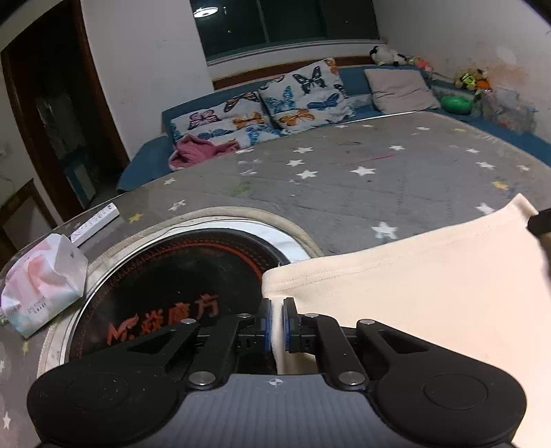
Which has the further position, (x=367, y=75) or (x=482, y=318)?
(x=367, y=75)

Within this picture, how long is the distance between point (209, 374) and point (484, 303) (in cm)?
17.2

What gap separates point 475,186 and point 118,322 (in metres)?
0.41

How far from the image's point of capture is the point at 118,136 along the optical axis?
1.53 metres

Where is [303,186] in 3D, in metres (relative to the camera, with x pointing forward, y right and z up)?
(0.299, 0.032, 0.066)

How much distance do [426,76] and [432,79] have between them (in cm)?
7.9

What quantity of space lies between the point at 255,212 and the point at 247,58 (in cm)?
230.5

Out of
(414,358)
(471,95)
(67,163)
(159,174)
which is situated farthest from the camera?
(67,163)

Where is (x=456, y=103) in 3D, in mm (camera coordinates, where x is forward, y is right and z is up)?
(1395, 1392, 1080)

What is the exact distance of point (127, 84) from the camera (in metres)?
1.34

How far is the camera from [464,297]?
0.445 feet

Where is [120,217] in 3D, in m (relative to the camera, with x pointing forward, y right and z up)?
(0.357, -0.254, 0.040)

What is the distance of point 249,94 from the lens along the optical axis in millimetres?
1521

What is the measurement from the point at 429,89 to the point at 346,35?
1198 millimetres

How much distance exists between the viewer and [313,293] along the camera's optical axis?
17.0 centimetres

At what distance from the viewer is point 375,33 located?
2.09 meters

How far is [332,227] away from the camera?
0.23 meters

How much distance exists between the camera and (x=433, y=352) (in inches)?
2.55

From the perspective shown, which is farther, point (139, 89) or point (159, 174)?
point (139, 89)

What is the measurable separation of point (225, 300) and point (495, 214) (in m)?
0.26

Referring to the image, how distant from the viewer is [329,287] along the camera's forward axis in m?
0.17

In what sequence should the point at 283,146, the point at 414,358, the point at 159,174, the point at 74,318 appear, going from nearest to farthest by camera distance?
the point at 414,358 → the point at 74,318 → the point at 283,146 → the point at 159,174

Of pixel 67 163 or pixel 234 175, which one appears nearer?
pixel 234 175
